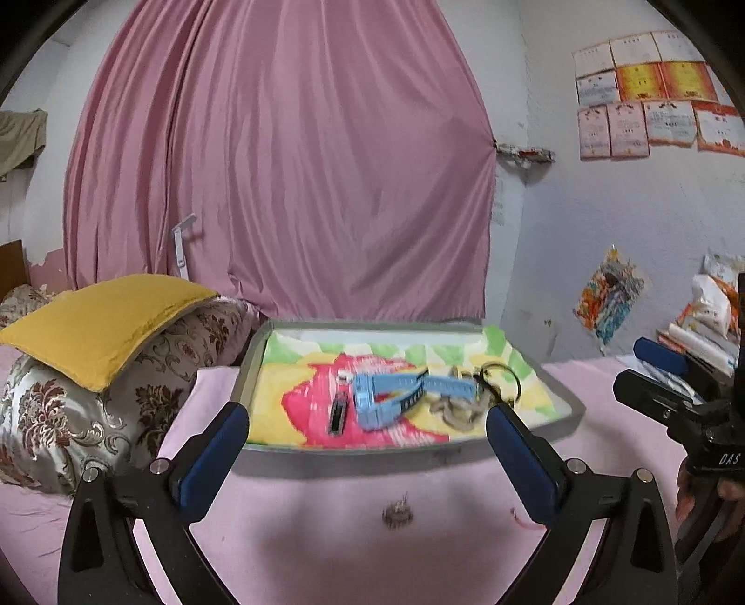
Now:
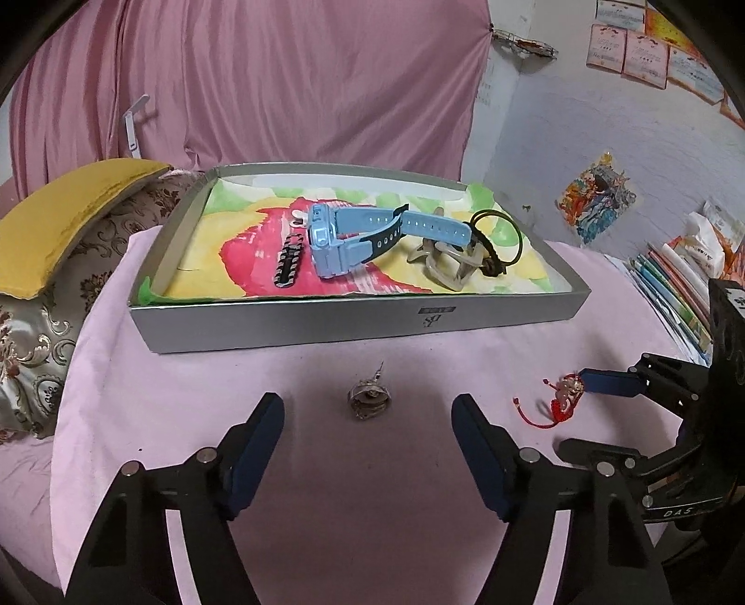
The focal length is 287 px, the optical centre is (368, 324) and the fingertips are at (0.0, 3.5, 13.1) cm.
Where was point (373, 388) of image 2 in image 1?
[400, 510]
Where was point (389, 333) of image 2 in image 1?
[413, 469]
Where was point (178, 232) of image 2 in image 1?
[247, 381]
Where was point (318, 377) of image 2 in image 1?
[360, 501]
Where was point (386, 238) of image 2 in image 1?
[412, 398]
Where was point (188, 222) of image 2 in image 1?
[253, 370]
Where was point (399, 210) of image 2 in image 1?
[421, 374]
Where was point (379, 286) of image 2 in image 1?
[407, 435]
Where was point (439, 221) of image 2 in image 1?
[451, 381]
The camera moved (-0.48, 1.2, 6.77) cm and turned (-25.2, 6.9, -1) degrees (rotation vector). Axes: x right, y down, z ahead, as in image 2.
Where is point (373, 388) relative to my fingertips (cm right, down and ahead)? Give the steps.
Same point in image 1: (400, 510)
Lens distortion: too large to triangulate
Depth: about 14.2 cm
Right of the camera = (x - centre x) * depth / focal length = (373 - 368) * 14.2 / 287 = 0.2 cm
Down from the camera = (y - centre y) * depth / focal length = (388 - 324) * 14.2 / 287 = 3.2 cm
From the fingertips = (right, down, depth) - fingertips = (0.2, 3.2, 14.2) - (0.0, 3.5, 13.1) = (0.2, -0.3, 1.1) cm
Between the fingers? maybe
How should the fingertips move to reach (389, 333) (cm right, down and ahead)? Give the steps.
Same point in image 1: (413, 469)
Lens distortion: too large to triangulate
Depth: about 16.3 cm
Right of the camera = (x - centre x) * depth / focal length = (389 - 368) * 16.3 / 287 = 1.2 cm
Down from the camera = (y - centre y) * depth / focal length = (333 - 324) * 16.3 / 287 = 0.5 cm
From the fingertips = (right, down, depth) - fingertips = (1.2, 0.5, 16.3) - (0.0, 3.5, 13.1) = (1.2, -3.0, 3.2) cm
Between the fingers? no
